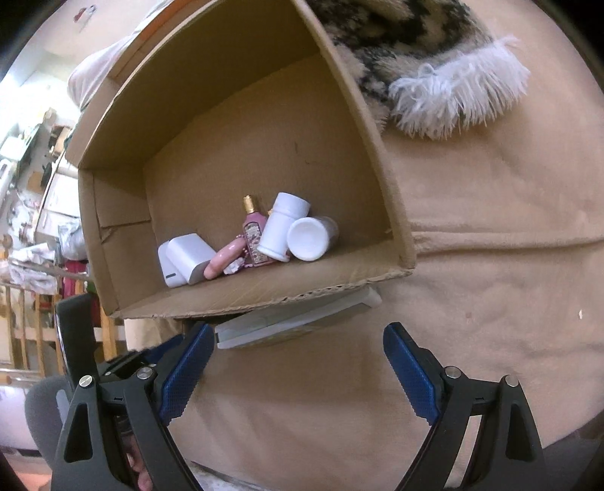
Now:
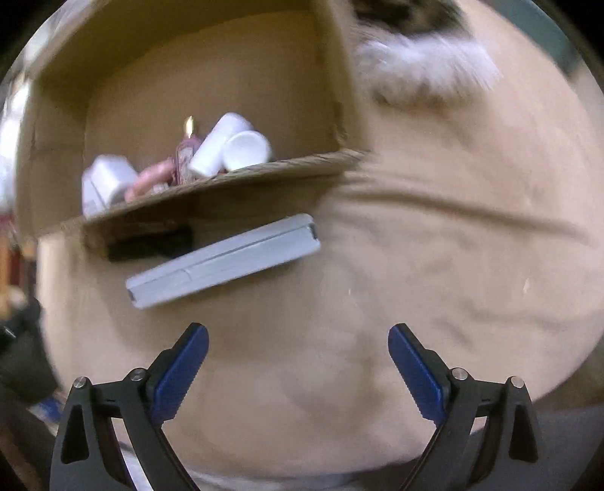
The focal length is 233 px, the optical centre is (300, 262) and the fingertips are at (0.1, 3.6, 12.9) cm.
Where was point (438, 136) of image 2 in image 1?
[485, 166]
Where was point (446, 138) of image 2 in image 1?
[493, 167]
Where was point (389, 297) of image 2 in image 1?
[449, 351]
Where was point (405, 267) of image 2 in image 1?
[465, 320]
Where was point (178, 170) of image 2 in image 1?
[248, 245]
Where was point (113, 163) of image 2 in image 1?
[187, 244]
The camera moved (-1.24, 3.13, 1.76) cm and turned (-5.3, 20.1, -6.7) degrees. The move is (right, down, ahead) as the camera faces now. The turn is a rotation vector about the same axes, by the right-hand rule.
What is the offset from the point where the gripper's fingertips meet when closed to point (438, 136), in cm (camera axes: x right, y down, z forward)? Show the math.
Match in image 1: (485, 166)
Lens distortion: too large to triangulate
Estimated depth ≈ 14.6 cm
Right of the camera ≈ 11.4 cm
Down from the camera ≈ -10.4 cm
From the fingertips = (right, down, depth) − fingertips = (11.4, -10.4, 14.6) − (0.1, 3.6, 12.9) = (11.3, -14.0, 1.7) cm
Between the fingers? no
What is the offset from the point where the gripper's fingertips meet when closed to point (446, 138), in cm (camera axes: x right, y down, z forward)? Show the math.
Match in image 1: (493, 167)
Lens distortion: too large to triangulate
Estimated depth ≈ 14.4 cm
Right of the camera ≈ 12.0 cm
Down from the camera ≈ -10.2 cm
From the fingertips = (right, down, depth) − fingertips = (12.0, -10.2, 14.4) − (0.1, 3.6, 12.9) = (11.9, -13.8, 1.5) cm
Between the fingers? no
